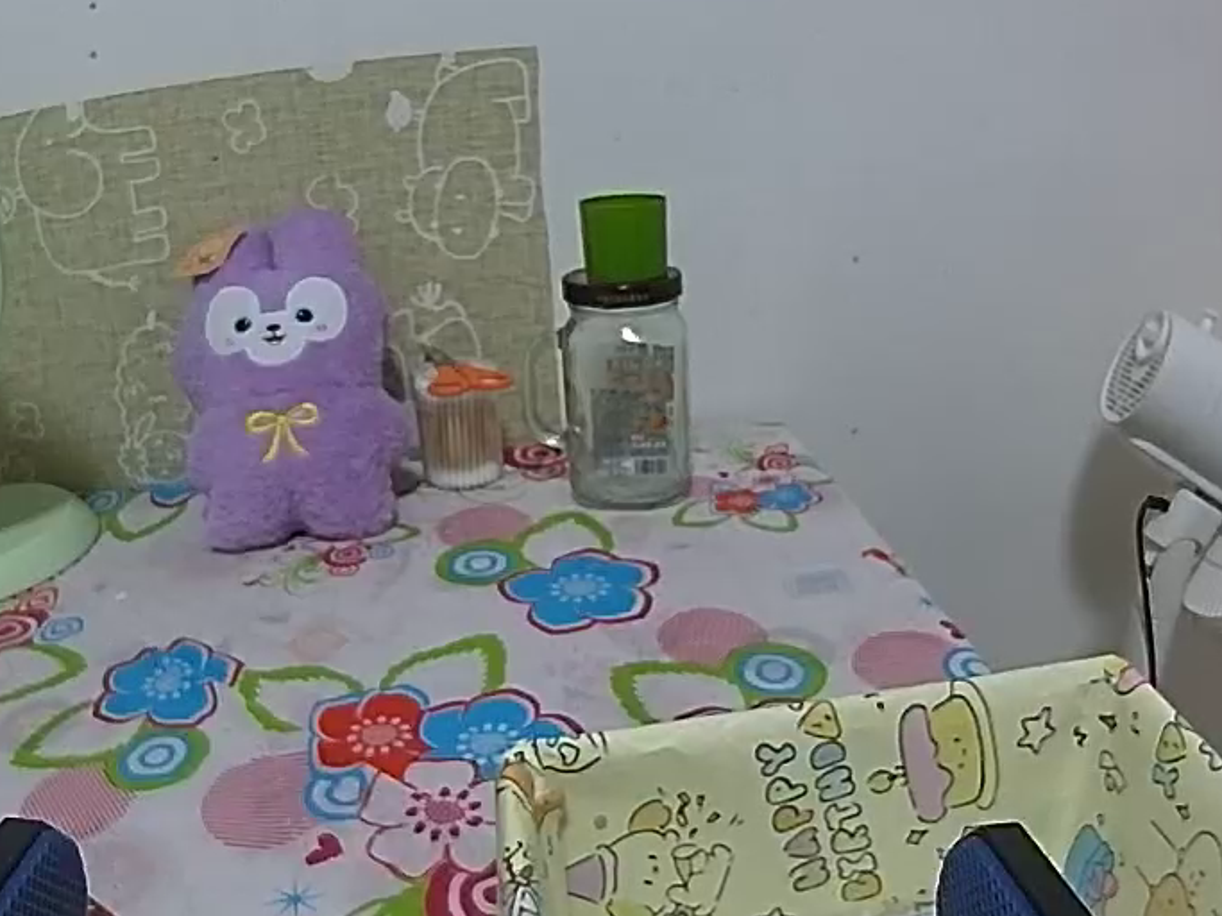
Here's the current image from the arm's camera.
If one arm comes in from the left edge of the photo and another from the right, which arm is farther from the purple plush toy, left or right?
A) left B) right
B
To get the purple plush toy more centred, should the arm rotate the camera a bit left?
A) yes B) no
A
